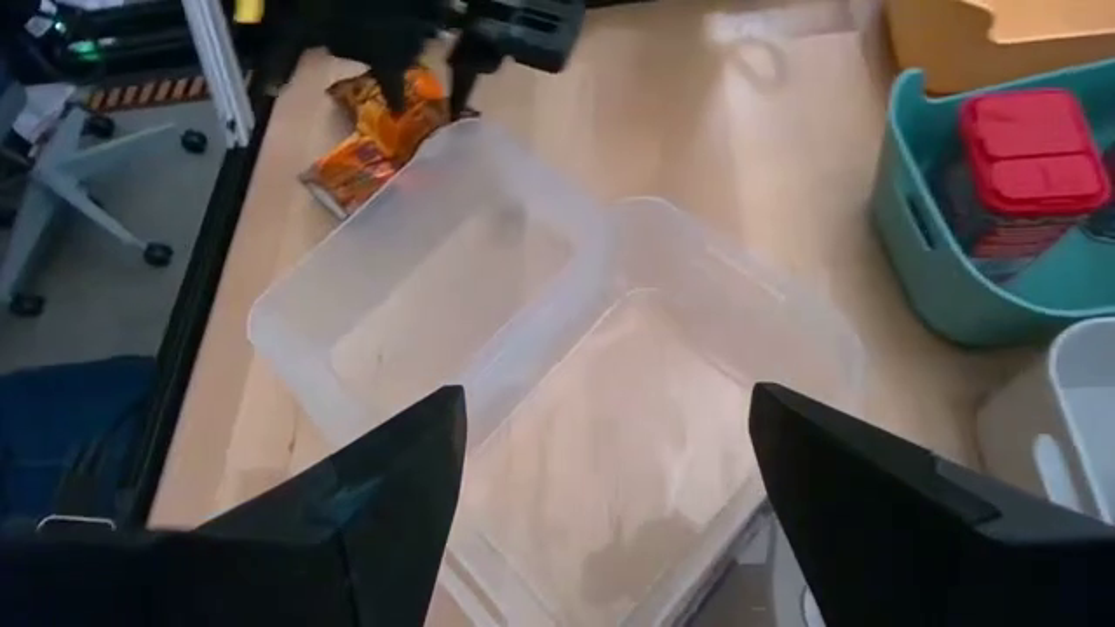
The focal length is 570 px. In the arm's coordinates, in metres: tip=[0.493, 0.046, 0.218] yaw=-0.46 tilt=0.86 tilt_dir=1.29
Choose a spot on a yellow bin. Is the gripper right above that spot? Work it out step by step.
Yellow bin: at (981, 42)
Spot straight below the gripper: (658, 533)
Offset right in the picture: about 0.206 m
Offset up in the picture: about 0.251 m
Picture right, in the arm's axes = (cos(yaw), sin(yaw)) = (cos(-0.46), sin(-0.46)) = (0.896, -0.444)
Picture up, in the arm's axes = (-sin(yaw), cos(yaw)) = (0.444, 0.896)
Move = offset right * picture right + offset up * picture up = 0.206 * (0.896, -0.444) + 0.251 * (0.444, 0.896) = (0.296, 0.133) m
Goal = tip + move = (0.493, 0.046) + (0.296, 0.133) = (0.789, 0.179) m
Length of the move = sqrt(0.296^2 + 0.133^2) = 0.325 m
Lined up (within 0.02 m)? 0.325 >= 0.02, so no
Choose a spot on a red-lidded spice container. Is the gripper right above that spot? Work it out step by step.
Red-lidded spice container: at (1032, 185)
Spot straight below the gripper: (658, 533)
Offset right in the picture: about 0.177 m
Offset up in the picture: about 0.129 m
Picture right, in the arm's axes = (cos(yaw), sin(yaw)) = (cos(-0.46), sin(-0.46)) = (0.896, -0.444)
Picture up, in the arm's axes = (-sin(yaw), cos(yaw)) = (0.444, 0.896)
Move = offset right * picture right + offset up * picture up = 0.177 * (0.896, -0.444) + 0.129 * (0.444, 0.896) = (0.216, 0.037) m
Goal = tip + move = (0.493, 0.046) + (0.216, 0.037) = (0.709, 0.083) m
Length of the move = sqrt(0.216^2 + 0.037^2) = 0.219 m
Lined up (within 0.02 m)? 0.219 >= 0.02, so no
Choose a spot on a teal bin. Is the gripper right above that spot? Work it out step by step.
Teal bin: at (985, 314)
Spot straight below the gripper: (658, 533)
Offset right in the picture: about 0.158 m
Offset up in the picture: about 0.084 m
Picture right, in the arm's axes = (cos(yaw), sin(yaw)) = (cos(-0.46), sin(-0.46)) = (0.896, -0.444)
Picture up, in the arm's axes = (-sin(yaw), cos(yaw)) = (0.444, 0.896)
Move = offset right * picture right + offset up * picture up = 0.158 * (0.896, -0.444) + 0.084 * (0.444, 0.896) = (0.179, 0.005) m
Goal = tip + move = (0.493, 0.046) + (0.179, 0.005) = (0.672, 0.051) m
Length of the move = sqrt(0.179^2 + 0.005^2) = 0.179 m
Lined up (within 0.02 m)? 0.179 >= 0.02, so no
